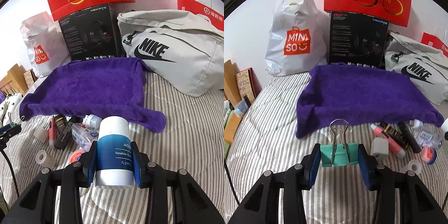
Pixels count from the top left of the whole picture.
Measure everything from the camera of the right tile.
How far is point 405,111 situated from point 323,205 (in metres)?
0.226

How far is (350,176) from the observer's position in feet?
0.447

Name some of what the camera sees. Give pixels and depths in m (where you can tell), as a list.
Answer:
- white miniso bag (292, 41): 0.251 m
- teal binder clip (339, 155): 0.108 m
- pink lid (428, 154)
- pink tube (389, 143)
- black box (358, 39): 0.315 m
- white cube (380, 148): 0.146 m

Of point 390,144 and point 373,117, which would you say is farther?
point 373,117

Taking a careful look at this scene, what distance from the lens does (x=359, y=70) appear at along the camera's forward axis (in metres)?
0.326

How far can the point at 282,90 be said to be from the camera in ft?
0.949

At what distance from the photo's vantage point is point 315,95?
0.747 feet

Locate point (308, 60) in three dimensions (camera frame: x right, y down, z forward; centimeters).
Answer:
(-9.5, -17.3, 32.1)

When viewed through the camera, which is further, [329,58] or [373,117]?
[329,58]

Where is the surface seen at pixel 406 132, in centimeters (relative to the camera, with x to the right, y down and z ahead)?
(14.0, 3.8, 17.5)

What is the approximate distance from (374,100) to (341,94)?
85 millimetres

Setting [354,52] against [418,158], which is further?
[354,52]

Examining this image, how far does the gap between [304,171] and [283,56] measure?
34.9 centimetres

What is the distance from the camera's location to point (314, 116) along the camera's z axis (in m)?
0.182

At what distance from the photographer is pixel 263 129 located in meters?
0.192

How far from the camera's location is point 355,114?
0.610 feet

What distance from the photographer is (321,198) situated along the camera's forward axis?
11.0 centimetres

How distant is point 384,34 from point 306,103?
37.5 cm
